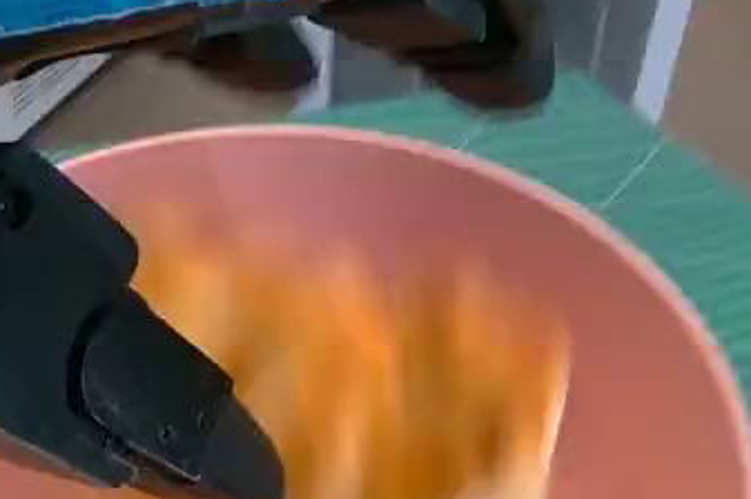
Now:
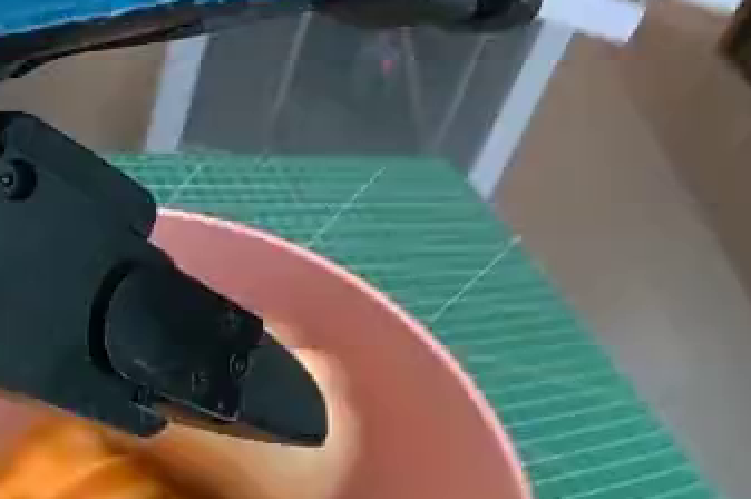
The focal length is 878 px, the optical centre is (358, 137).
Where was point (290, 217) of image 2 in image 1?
hidden
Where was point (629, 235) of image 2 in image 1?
out of view
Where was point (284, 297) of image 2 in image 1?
[402, 199]
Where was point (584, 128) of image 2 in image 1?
[743, 59]
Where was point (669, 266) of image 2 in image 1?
out of view
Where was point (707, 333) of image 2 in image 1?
out of view
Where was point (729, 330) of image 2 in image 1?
out of view
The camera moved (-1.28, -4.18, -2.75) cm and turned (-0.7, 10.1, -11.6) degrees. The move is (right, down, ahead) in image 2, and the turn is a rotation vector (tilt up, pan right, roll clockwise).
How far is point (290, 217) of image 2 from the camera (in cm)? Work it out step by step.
Same point in image 1: hidden, so can't triangulate
Depth by eye ≈ 46.6 cm
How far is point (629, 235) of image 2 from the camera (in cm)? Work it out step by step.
Same point in image 1: out of view, so can't triangulate
Depth by eye ≈ 204.5 cm
